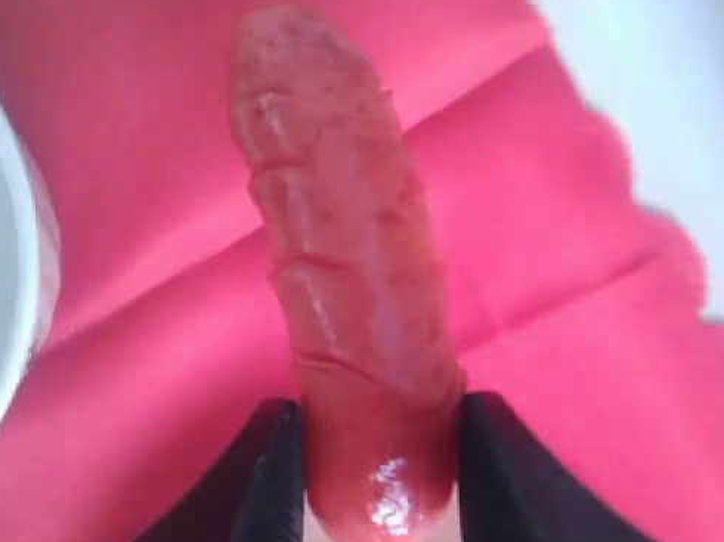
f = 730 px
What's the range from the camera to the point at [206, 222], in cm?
20 cm
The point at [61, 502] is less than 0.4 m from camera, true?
Yes
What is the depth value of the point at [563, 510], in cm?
8 cm
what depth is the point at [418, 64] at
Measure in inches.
8 in
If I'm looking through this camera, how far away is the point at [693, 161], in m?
0.19 m
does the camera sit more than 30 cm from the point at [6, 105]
No
